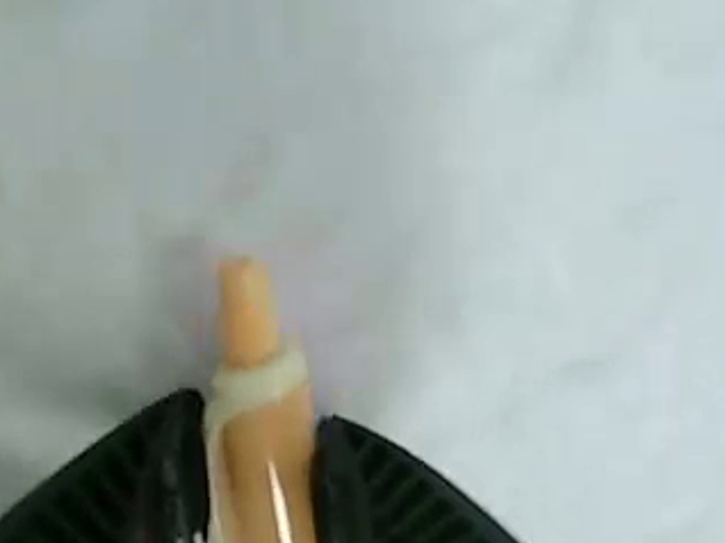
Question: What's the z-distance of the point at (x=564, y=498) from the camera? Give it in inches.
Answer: Approximately 6.4 in

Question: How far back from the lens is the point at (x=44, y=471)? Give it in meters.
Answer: Approximately 0.142 m

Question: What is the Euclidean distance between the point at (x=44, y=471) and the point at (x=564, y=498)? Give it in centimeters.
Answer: Approximately 8.0 cm

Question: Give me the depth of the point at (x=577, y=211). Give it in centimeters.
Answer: Approximately 14.9 cm

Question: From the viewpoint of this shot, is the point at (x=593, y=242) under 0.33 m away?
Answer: Yes

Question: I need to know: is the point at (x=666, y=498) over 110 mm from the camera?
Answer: Yes

